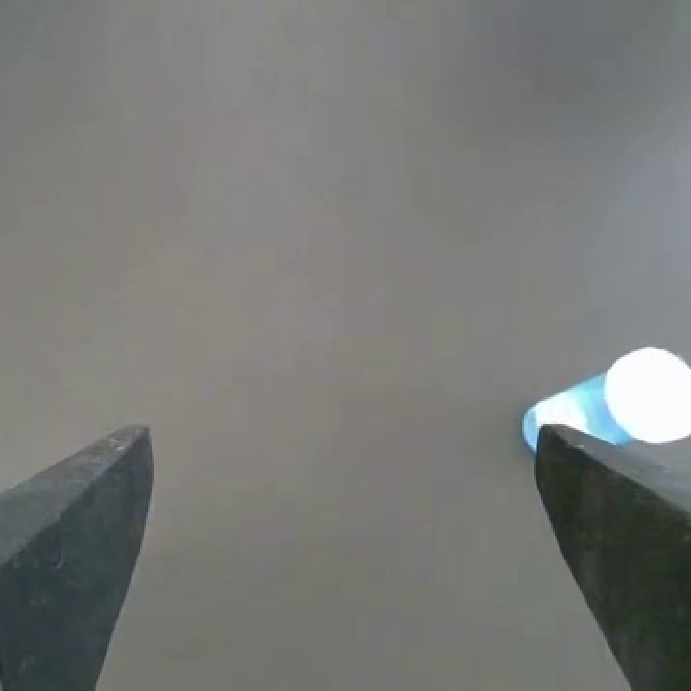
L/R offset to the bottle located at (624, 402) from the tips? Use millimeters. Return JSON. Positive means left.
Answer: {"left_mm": -91}
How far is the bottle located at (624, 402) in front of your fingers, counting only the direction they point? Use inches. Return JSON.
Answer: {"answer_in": 2.8}
